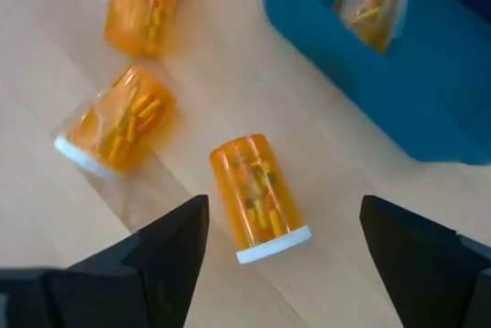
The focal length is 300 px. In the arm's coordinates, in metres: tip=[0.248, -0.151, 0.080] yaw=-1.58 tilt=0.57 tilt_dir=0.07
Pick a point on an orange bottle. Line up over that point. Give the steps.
Orange bottle: at (365, 19)
Spot straight below the gripper: (280, 218)
Error right in the image ≈ 0.057 m
Error up in the image ≈ 0.125 m
Image right, in the arm's axes = (cos(yaw), sin(yaw)) = (cos(-1.58), sin(-1.58)) = (-0.009, -1.000)
Image up, in the arm's axes = (-sin(yaw), cos(yaw)) = (1.000, -0.009)
Move = error right · image right + error up · image up = 0.057 · (-0.009, -1.000) + 0.125 · (1.000, -0.009) = (0.124, -0.058) m
Target = tip + move = (0.248, -0.151) + (0.124, -0.058) = (0.372, -0.209) m
Length of the move = √(0.124² + (-0.058)²) = 0.137 m
Lined up before the move (within 0.02 m)? 0.137 ≥ 0.02, so no
